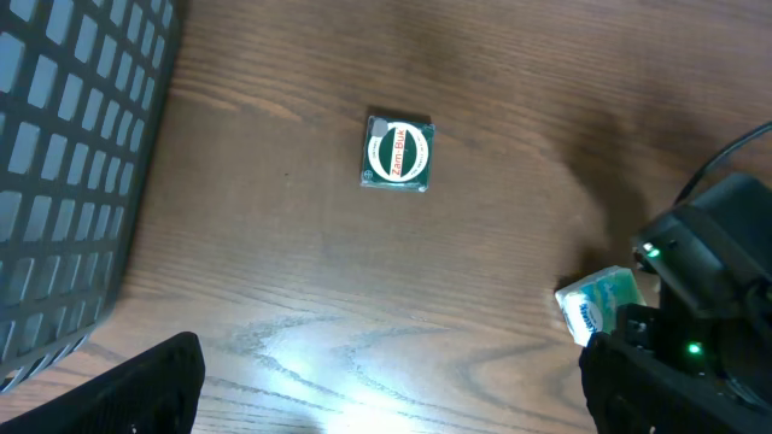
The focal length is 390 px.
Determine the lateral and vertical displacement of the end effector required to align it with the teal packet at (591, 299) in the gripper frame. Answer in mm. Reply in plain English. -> Move 188mm right and 155mm down.
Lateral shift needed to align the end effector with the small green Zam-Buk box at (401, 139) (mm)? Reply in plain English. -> Maybe 11mm right.
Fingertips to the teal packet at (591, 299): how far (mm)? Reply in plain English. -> Around 329mm, I'd say.
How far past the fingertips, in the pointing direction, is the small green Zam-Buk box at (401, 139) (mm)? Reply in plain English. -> Around 287mm to go.
